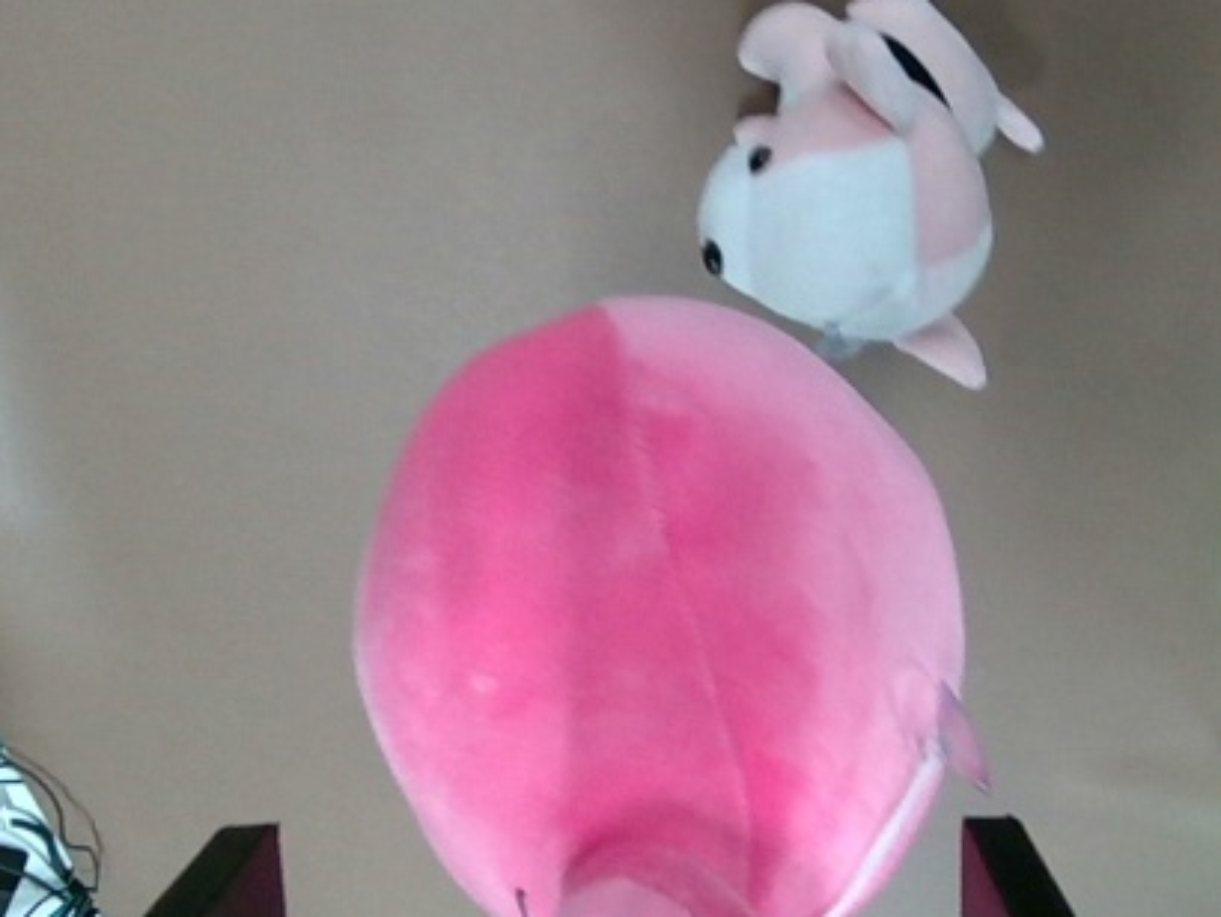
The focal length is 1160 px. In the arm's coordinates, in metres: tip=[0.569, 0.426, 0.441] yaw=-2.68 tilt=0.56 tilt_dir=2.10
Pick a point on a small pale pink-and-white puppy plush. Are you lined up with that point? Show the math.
Small pale pink-and-white puppy plush: pixel (856, 206)
Where the gripper would land: (618, 383)
Gap right in the picture ≈ 0.088 m
Gap up in the picture ≈ -0.062 m, after correcting for the viewing angle (in raw pixels, the point is above the landing spot)
Picture right, in the arm's axes = (cos(yaw), sin(yaw)) = (cos(-2.68), sin(-2.68)) = (-0.895, -0.445)
Picture up, in the arm's axes = (-sin(yaw), cos(yaw)) = (0.445, -0.895)
Move = gap right × picture right + gap up × picture up = 0.088 × (-0.895, -0.445) + (-0.062) × (0.445, -0.895) = (-0.106, 0.016) m
New position = tip + move = (0.569, 0.426) + (-0.106, 0.016) = (0.463, 0.442) m
Length of the move = √((-0.106)² + 0.016²) = 0.107 m
Lined up (within 0.02 m)? 0.107 ≥ 0.02, so no
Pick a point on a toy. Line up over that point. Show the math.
Toy: pixel (665, 626)
Where the gripper would land: (618, 383)
Gap right in the picture ≈ 0.007 m
Gap up in the picture ≈ -0.019 m
Picture right, in the arm's axes = (cos(yaw), sin(yaw)) = (cos(-2.68), sin(-2.68)) = (-0.895, -0.445)
Picture up, in the arm's axes = (-sin(yaw), cos(yaw)) = (0.445, -0.895)
Move = gap right × picture right + gap up × picture up = 0.007 × (-0.895, -0.445) + (-0.019) × (0.445, -0.895) = (-0.015, 0.014) m
New position = tip + move = (0.569, 0.426) + (-0.015, 0.014) = (0.554, 0.440) m
Length of the move = √((-0.015)² + 0.014²) = 0.021 m
Lined up before moving (within 0.02 m)? 0.021 ≥ 0.02, so no
